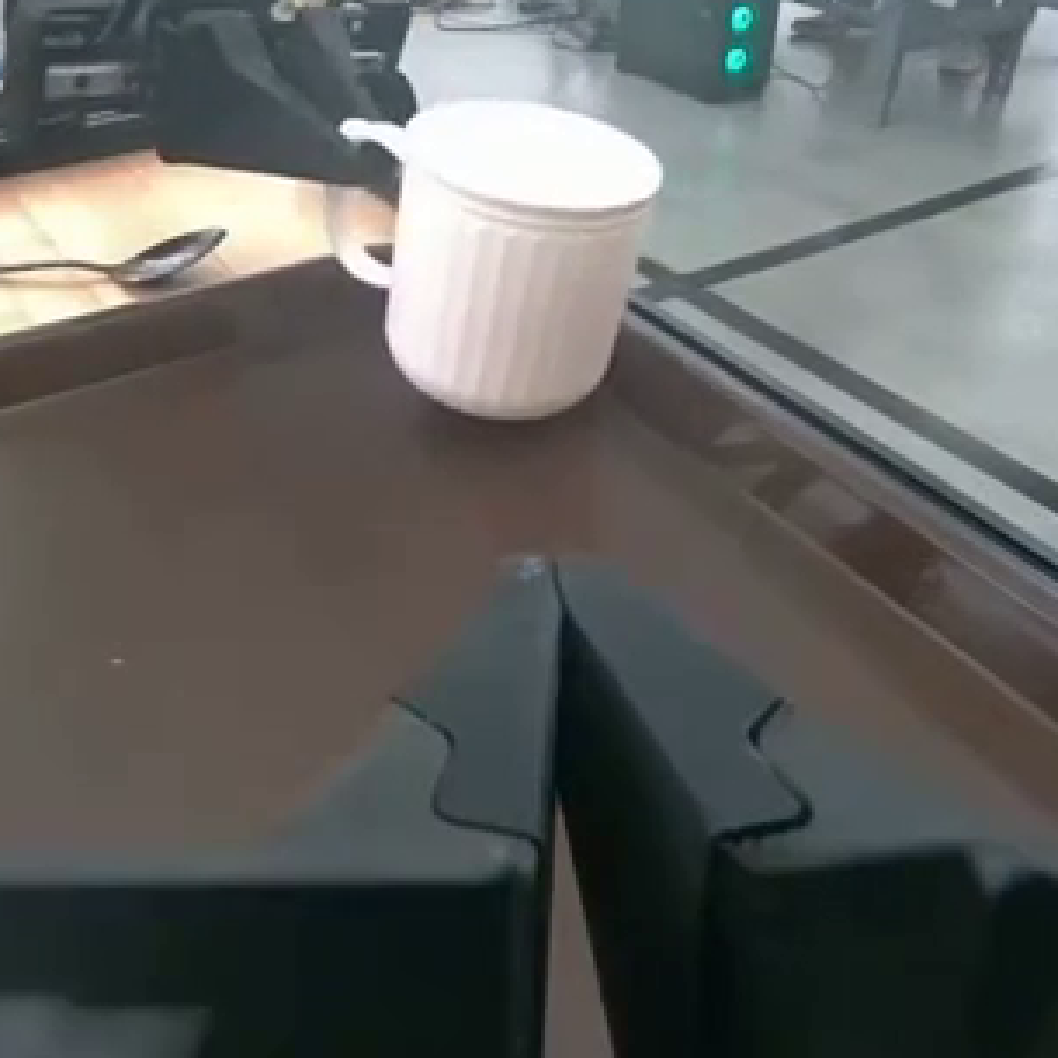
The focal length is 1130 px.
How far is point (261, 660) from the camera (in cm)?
31.3
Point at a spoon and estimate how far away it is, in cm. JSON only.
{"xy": [189, 248], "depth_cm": 52.1}
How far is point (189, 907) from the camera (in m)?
0.03
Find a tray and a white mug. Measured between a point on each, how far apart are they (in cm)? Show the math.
Tray: at (1, 605), depth ≈ 33.0 cm
White mug: at (525, 189), depth ≈ 35.9 cm
Gap in the image plane ≈ 20.2 cm
Depth gap = 35.9 − 33.0 = 2.9 cm
Total distance = √(gap in the image plane² + depth gap²) = √(20.2² + 2.9²) = 20.4 cm
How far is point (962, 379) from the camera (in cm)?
212.7
